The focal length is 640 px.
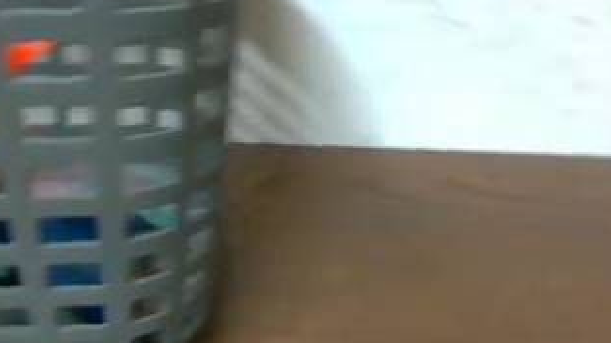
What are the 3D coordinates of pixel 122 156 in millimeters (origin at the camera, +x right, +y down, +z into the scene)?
(-66, -5, 225)

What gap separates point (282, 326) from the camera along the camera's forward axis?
14.93 inches

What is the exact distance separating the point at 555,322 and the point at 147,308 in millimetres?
261

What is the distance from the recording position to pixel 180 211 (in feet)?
0.839

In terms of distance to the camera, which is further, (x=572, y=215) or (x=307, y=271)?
(x=572, y=215)

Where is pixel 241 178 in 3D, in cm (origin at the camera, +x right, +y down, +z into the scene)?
(-5.7, 0.7, 55.5)

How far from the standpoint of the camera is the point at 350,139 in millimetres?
631

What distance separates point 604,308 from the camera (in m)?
0.420

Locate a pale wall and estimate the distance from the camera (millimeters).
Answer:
(553, 10), 583 millimeters

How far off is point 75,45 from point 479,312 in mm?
305

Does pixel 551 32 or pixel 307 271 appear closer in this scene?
pixel 307 271

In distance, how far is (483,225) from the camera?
512 millimetres

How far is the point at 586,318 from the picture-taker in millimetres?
410

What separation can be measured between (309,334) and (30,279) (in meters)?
0.181

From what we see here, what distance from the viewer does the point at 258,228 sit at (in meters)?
0.481

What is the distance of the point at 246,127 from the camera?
2.040 feet

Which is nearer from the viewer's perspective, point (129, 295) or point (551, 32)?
point (129, 295)

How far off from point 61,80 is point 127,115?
0.105ft
